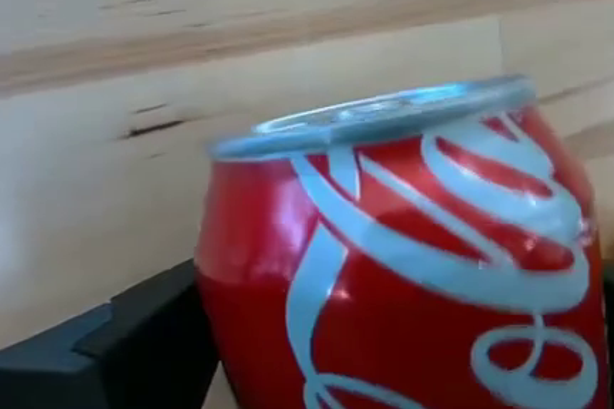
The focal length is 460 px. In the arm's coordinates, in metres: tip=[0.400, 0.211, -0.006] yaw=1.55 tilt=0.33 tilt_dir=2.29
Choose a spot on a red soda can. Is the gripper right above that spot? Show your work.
Red soda can: at (395, 282)
Spot straight below the gripper: (399, 268)
Error right in the picture: about -0.015 m
Error up in the picture: about 0.012 m, ignoring height (the point only appears below the landing spot because of the viewpoint)
Picture right, in the arm's axes = (cos(yaw), sin(yaw)) = (cos(1.55), sin(1.55)) = (0.021, 1.000)
Picture up, in the arm's axes = (-sin(yaw), cos(yaw)) = (-1.000, 0.021)
Move = error right * picture right + error up * picture up = -0.015 * (0.021, 1.000) + 0.012 * (-1.000, 0.021) = (-0.012, -0.015) m
Goal = tip + move = (0.400, 0.211) + (-0.012, -0.015) = (0.388, 0.196) m
Length of the move = sqrt((-0.012)^2 + (-0.015)^2) = 0.019 m
Lined up (within 0.02 m)? 0.019 < 0.02, so yes
